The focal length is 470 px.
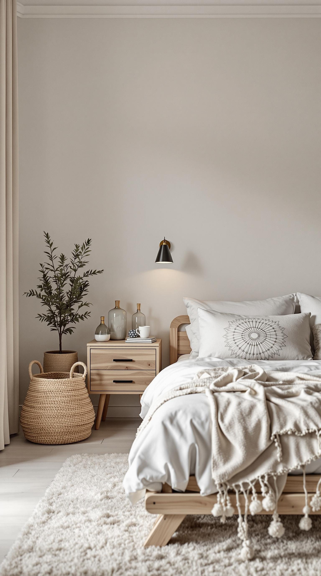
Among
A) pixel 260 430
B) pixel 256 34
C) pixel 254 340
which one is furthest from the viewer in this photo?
pixel 256 34

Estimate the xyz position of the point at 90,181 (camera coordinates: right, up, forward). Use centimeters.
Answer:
(-55, 84, 368)

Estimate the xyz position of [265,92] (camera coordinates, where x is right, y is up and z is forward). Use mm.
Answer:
(819, 1527, 3660)

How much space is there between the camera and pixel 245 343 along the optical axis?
9.54ft

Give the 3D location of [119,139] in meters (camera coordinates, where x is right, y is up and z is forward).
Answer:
(-0.32, 1.16, 3.68)

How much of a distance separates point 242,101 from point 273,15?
0.70 m

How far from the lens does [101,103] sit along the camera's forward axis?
145 inches

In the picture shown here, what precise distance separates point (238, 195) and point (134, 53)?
54.3 inches

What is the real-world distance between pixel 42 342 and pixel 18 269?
0.65 metres

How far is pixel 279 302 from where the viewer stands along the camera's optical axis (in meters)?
3.34

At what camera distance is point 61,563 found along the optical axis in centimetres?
165

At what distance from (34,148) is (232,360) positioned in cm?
228

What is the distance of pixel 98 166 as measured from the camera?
3682 mm

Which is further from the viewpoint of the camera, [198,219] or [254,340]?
[198,219]

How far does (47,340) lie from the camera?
3.68 m

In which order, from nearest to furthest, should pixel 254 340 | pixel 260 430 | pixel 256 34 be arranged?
pixel 260 430
pixel 254 340
pixel 256 34

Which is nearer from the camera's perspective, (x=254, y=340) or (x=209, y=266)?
(x=254, y=340)

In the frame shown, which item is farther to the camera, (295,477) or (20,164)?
(20,164)

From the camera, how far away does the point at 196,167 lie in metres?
3.67

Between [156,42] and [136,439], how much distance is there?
3.10 metres

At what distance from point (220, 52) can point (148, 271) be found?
5.90 feet

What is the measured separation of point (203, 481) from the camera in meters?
1.63

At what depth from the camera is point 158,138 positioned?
3672 millimetres
